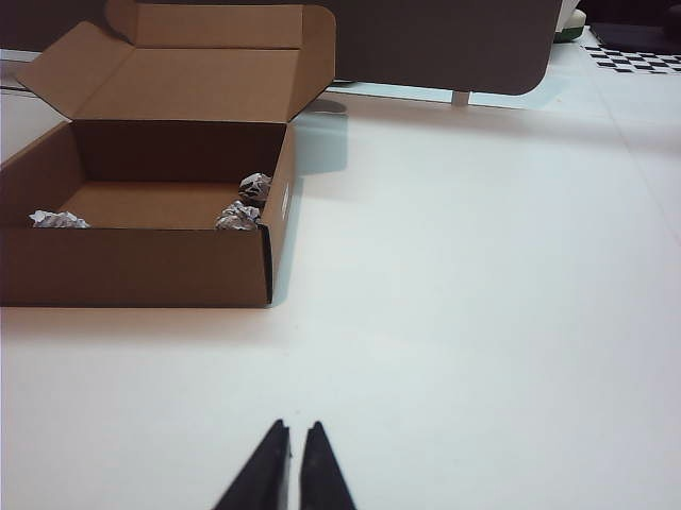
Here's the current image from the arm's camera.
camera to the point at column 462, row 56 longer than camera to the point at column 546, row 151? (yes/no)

yes

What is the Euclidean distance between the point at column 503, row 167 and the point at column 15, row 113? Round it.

About 60 cm apart.

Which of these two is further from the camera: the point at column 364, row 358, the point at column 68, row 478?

The point at column 364, row 358 is more distant.

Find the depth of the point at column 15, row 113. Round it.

The point at column 15, row 113 sits about 61 cm away.

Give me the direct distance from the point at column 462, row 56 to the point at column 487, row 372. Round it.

About 49 cm, straight-line.

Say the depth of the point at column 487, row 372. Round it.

Its depth is about 28 cm.

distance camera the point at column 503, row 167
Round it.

51 cm or so.

